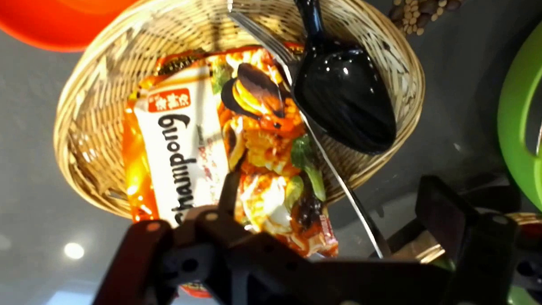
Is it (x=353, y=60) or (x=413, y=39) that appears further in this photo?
(x=413, y=39)

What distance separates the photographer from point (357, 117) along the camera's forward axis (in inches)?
7.34

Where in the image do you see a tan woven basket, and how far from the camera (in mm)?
(103, 90), 212 mm

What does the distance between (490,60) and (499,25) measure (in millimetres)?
25

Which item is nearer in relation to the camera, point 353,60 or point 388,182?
point 353,60

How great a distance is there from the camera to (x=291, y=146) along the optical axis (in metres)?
0.213

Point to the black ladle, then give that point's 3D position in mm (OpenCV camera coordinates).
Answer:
[344,96], at (41, -31, 183)

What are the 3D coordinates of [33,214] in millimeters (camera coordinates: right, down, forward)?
(-243, 64, 335)

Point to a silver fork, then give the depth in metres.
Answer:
(328,158), 0.224 metres

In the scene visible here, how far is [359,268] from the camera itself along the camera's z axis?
9.4 cm

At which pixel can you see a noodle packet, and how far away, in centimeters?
(181, 143), 22.2 centimeters

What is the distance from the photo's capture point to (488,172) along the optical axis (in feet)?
0.949

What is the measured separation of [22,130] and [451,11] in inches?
14.60

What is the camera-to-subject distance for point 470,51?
0.250m

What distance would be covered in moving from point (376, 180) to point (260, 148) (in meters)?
0.135

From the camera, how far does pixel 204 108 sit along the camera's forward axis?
0.706 feet

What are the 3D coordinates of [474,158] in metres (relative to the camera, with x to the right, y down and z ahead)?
(0.177, 0.005, 0.284)

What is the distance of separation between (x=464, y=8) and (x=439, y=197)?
0.565ft

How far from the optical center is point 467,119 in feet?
0.890

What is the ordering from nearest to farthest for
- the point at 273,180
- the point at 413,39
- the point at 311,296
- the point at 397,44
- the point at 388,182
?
the point at 311,296 < the point at 397,44 < the point at 273,180 < the point at 413,39 < the point at 388,182

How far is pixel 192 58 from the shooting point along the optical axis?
0.213 metres
